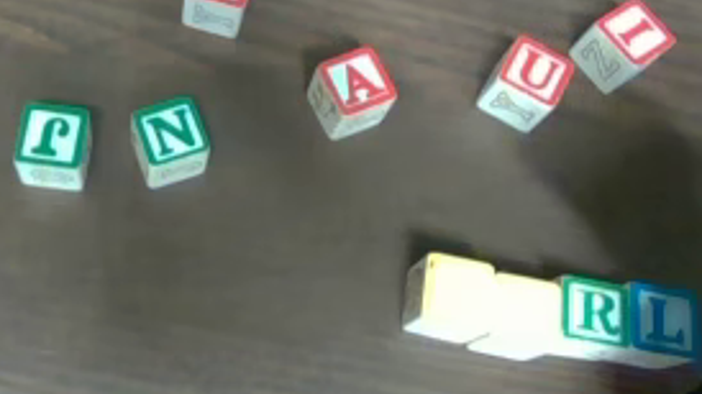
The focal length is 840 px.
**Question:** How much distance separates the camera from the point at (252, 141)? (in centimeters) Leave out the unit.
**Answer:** 40.8

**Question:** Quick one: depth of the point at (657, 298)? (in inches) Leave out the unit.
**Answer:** 15.7

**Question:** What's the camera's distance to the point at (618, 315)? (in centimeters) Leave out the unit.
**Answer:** 39.1

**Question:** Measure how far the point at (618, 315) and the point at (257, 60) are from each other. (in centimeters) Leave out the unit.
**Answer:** 20.3

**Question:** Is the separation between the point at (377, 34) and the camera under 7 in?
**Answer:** No.

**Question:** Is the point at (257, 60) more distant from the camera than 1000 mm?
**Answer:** No.

